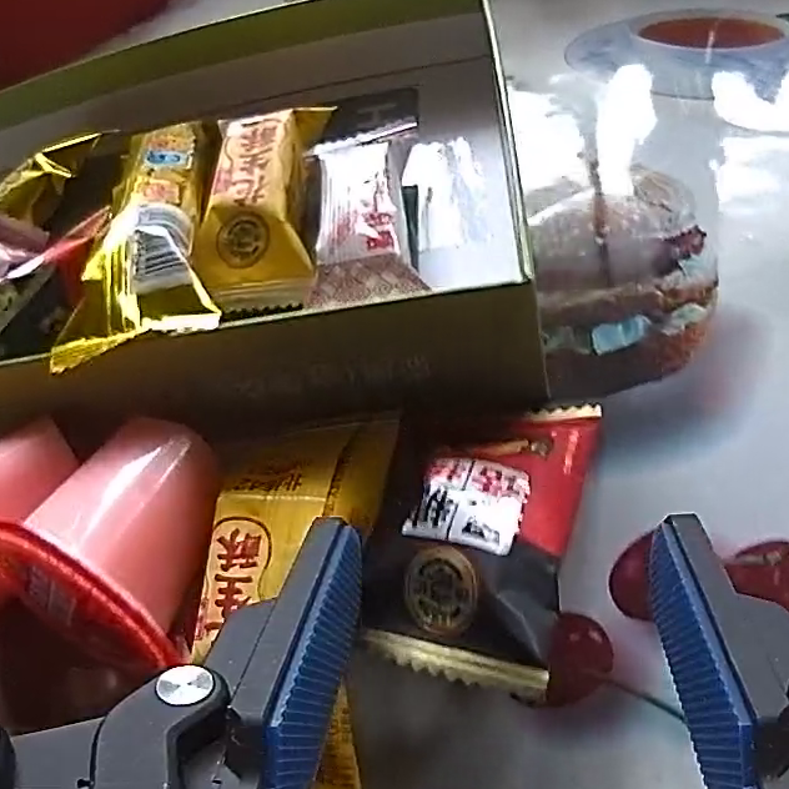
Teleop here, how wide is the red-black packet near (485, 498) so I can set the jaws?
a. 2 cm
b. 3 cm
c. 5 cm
b
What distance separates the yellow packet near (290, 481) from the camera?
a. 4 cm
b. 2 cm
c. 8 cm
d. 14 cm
d
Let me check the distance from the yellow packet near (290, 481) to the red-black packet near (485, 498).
4 cm
